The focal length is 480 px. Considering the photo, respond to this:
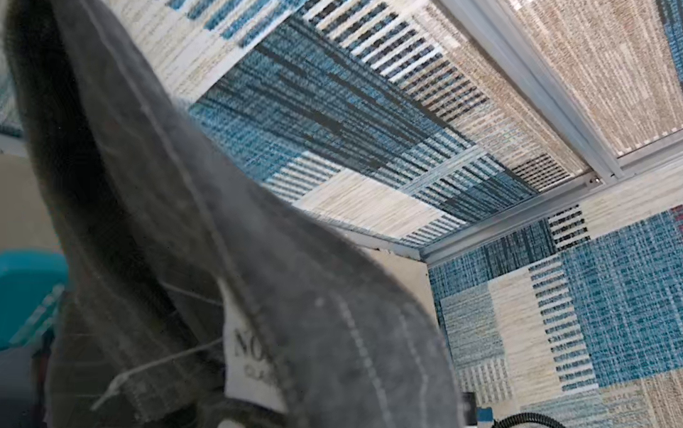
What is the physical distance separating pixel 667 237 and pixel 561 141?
0.727 feet

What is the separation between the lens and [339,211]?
0.747 meters

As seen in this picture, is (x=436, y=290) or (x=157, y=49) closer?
(x=157, y=49)

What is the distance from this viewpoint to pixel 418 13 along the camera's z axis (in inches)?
16.46

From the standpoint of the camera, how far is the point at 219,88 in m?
0.488

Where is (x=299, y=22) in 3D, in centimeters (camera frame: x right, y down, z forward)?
(-3.1, -15.2, 42.5)

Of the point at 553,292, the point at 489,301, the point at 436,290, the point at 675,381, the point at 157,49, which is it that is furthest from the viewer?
the point at 436,290

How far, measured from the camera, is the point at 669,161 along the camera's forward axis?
65.0cm

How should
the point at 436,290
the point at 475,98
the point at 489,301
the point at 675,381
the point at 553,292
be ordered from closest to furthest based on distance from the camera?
the point at 475,98 < the point at 675,381 < the point at 553,292 < the point at 489,301 < the point at 436,290

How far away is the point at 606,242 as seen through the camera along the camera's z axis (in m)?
0.701

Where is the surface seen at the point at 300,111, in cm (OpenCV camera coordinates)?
(-3.8, -10.1, 53.0)

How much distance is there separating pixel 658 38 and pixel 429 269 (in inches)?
23.28

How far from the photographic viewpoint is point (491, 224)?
839 mm

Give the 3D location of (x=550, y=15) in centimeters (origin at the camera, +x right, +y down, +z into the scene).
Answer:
(19.6, -17.4, 42.0)

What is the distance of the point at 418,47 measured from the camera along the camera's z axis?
1.499 ft

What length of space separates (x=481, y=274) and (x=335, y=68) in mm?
525

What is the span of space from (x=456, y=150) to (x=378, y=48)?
220mm

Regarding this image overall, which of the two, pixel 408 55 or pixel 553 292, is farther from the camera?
pixel 553 292

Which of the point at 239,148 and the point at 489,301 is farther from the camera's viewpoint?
the point at 489,301

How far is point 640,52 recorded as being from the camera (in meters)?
0.467

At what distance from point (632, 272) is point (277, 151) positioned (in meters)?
0.547

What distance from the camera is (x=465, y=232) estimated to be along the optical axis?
87.3 centimetres

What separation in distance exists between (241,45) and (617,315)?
62.6 cm
